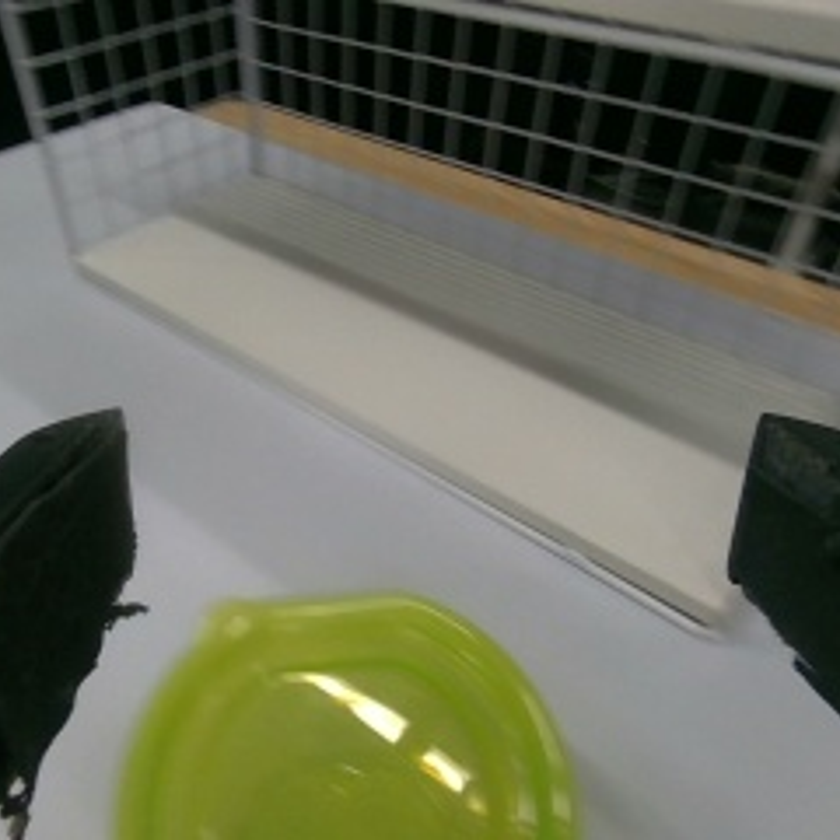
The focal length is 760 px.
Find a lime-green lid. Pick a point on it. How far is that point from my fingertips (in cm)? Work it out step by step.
Where the fingertips would meet: at (415, 463), depth ≈ 11.2 cm
Lime-green lid: at (351, 726), depth ≈ 19.1 cm
Forward = object depth − fingertip depth = 19.1 − 11.2 = 7.9 cm
Right of the fingertips ≈ -1.0 cm
Down from the fingertips ≈ 7.1 cm
Straight-line distance = √(forward² + right² + down²) = √(7.9² + (-1.0)² + 7.1²) = 10.7 cm
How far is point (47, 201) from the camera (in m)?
0.55
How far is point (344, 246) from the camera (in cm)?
46.2
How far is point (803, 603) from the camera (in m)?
0.08
